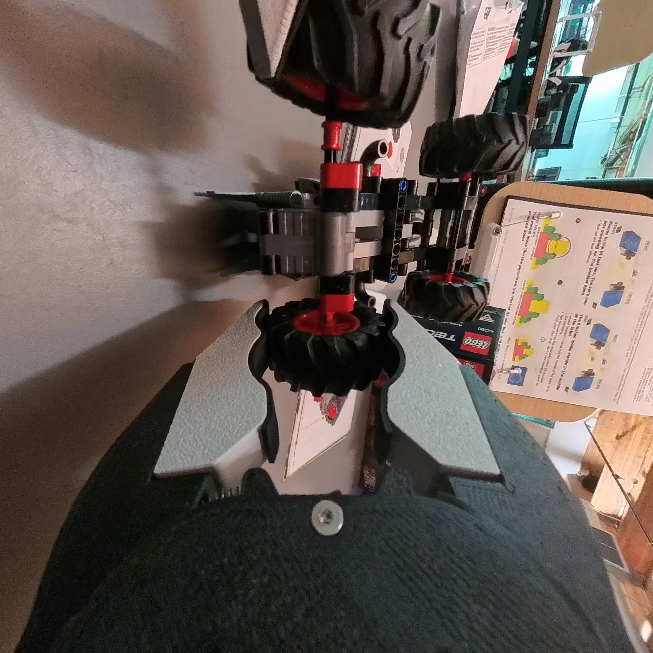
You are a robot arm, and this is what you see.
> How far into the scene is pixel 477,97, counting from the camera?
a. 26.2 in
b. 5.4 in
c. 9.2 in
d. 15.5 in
d
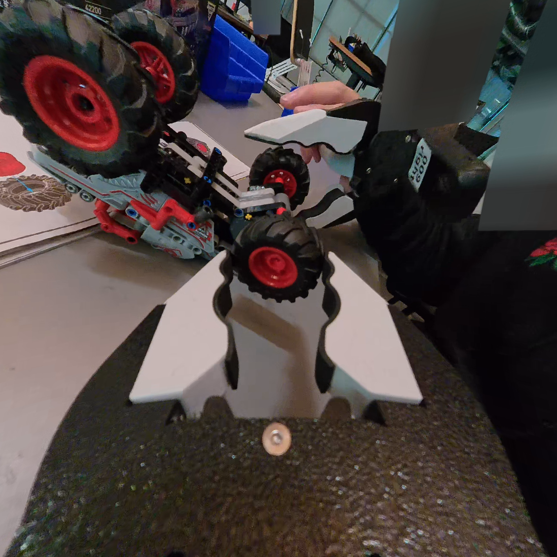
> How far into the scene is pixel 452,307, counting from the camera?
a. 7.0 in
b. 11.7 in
b
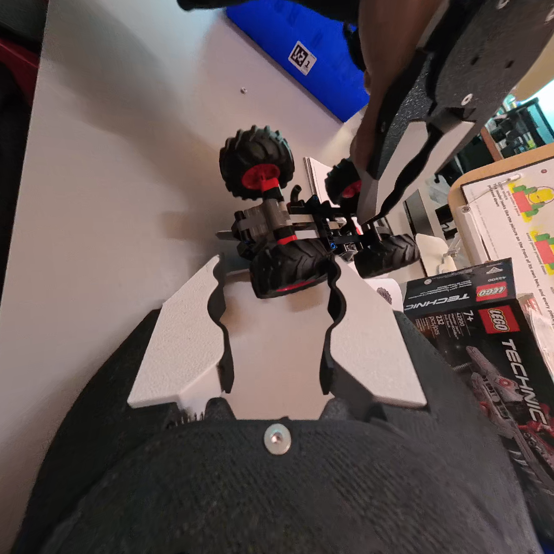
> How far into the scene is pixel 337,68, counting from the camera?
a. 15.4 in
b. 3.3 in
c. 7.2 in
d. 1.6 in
a
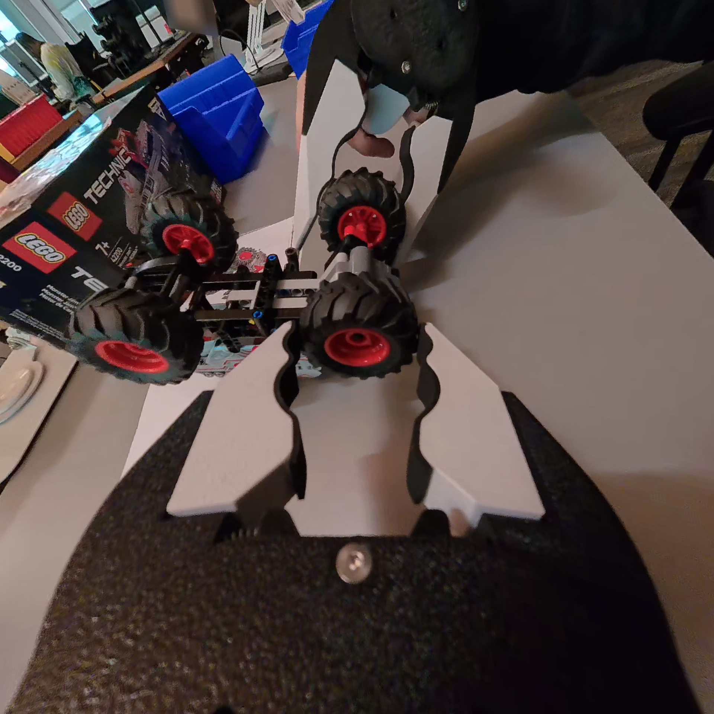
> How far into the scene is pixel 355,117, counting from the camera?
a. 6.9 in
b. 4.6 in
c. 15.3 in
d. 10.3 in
a
